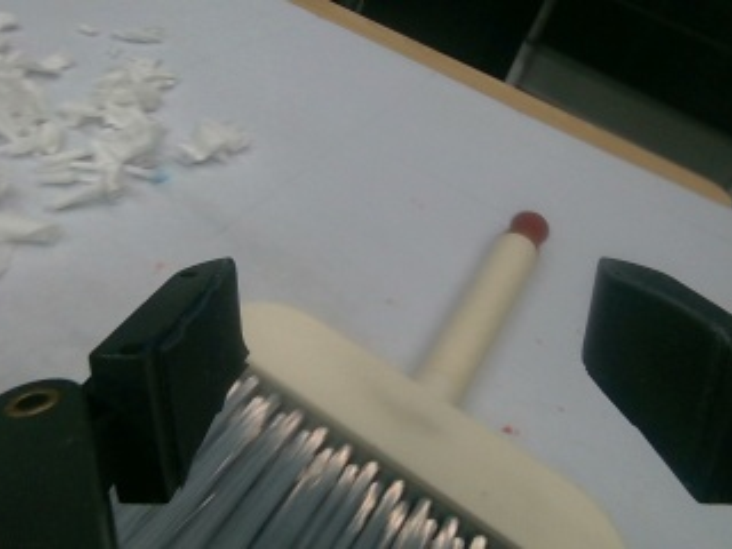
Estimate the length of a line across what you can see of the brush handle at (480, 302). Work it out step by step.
Actual span ≈ 2.2 cm
Endpoints: (466, 294), (506, 316)
Span in the image = √((506 − 466)² + (316 − 294)²) = 46 px
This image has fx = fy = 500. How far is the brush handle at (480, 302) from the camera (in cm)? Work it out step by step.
Depth = focal length × actual span ÷ span in the image = 500 × 2.2 ÷ 46 = 23.9 cm
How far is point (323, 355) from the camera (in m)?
0.178
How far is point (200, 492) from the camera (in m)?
0.142
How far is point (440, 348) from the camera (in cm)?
21.6
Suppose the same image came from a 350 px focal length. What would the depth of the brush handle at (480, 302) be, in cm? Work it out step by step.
Depth = focal length × actual span ÷ span in the image = 350 × 2.2 ÷ 46 = 16.7 cm
